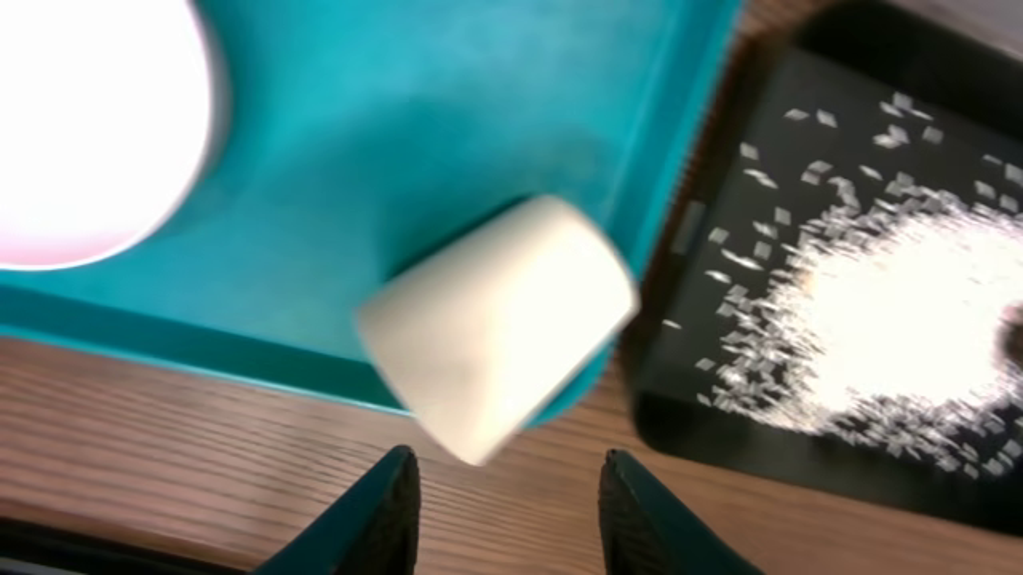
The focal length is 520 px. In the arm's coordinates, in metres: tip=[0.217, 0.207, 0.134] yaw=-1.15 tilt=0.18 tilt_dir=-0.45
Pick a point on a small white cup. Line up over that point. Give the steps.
Small white cup: at (488, 325)
Spot straight below the gripper: (475, 320)
Offset right in the picture ≈ 0.005 m
Offset up in the picture ≈ -0.002 m
Picture right, in the arm's axes = (cos(yaw), sin(yaw)) = (cos(-1.15), sin(-1.15)) = (0.408, -0.913)
Picture up, in the arm's axes = (-sin(yaw), cos(yaw)) = (0.913, 0.408)
Move = offset right · picture right + offset up · picture up = 0.005 · (0.408, -0.913) + (-0.002) · (0.913, 0.408) = (0.000, -0.005) m
Goal = tip + move = (0.217, 0.207) + (0.000, -0.005) = (0.217, 0.202) m
Distance to move = √(0.000² + (-0.005)²) = 0.005 m
Lined up before the move (within 0.02 m)? 0.005 < 0.02, so yes
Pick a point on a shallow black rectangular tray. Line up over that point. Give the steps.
Shallow black rectangular tray: at (868, 53)
Spot straight below the gripper: (475, 320)
Offset right in the picture ≈ 0.162 m
Offset up in the picture ≈ 0.088 m
Picture right, in the arm's axes = (cos(yaw), sin(yaw)) = (cos(-1.15), sin(-1.15)) = (0.408, -0.913)
Picture up, in the arm's axes = (-sin(yaw), cos(yaw)) = (0.913, 0.408)
Move = offset right · picture right + offset up · picture up = 0.162 · (0.408, -0.913) + 0.088 · (0.913, 0.408) = (0.146, -0.112) m
Goal = tip + move = (0.217, 0.207) + (0.146, -0.112) = (0.363, 0.095) m
Distance to move = √(0.146² + (-0.112)²) = 0.184 m
Lined up before the move (within 0.02 m)? 0.184 ≥ 0.02, so no
